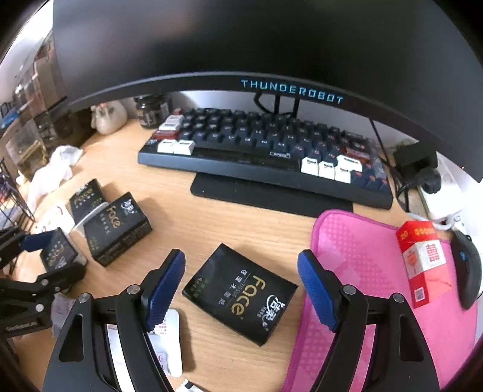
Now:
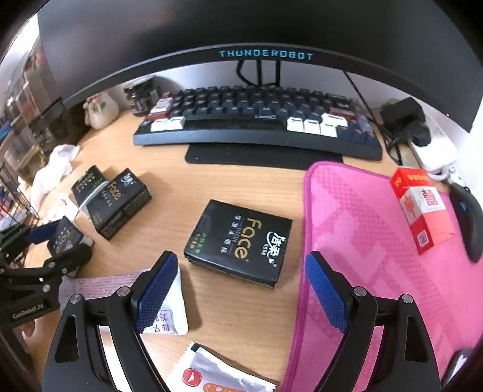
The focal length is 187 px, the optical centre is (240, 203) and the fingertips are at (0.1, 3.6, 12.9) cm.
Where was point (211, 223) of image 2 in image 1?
[215, 270]
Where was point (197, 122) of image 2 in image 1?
[207, 151]
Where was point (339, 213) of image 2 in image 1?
[343, 268]
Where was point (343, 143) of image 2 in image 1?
[356, 190]
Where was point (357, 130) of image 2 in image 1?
[371, 176]
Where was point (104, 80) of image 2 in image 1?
[111, 90]
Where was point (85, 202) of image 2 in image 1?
[83, 222]
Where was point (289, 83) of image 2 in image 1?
[306, 117]
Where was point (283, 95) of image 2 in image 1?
[300, 129]
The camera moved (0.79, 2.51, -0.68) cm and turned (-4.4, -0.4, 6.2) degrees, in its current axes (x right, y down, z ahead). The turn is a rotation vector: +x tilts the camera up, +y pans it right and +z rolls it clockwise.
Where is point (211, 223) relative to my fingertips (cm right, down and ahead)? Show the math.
Same point in image 1: (215, 270)
Lens distortion: too large to triangulate
Depth ≈ 12.3 cm
Right of the camera = (x − centre x) × depth ÷ focal length = (211 − 240) × 12.3 ÷ 187 = -1.9 cm
Down from the camera = (y − centre y) × depth ÷ focal length = (223 − 203) × 12.3 ÷ 187 = 1.3 cm
Offset = (right, down, depth) − fingertips = (-1.9, 1.3, 12.3) − (0.1, 3.6, 12.9) = (-2.0, -2.3, -0.6) cm
Between the fingers? no
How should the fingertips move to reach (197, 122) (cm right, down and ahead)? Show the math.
Same point in image 1: (207, 151)
Lens distortion: too large to triangulate
Depth ≈ 19.5 cm
Right of the camera ≈ -4.9 cm
Down from the camera ≈ -9.2 cm
Offset = (right, down, depth) − fingertips = (-4.9, -9.2, 19.5) − (0.1, 3.6, 12.9) = (-5.0, -12.8, 6.6) cm
Between the fingers? no
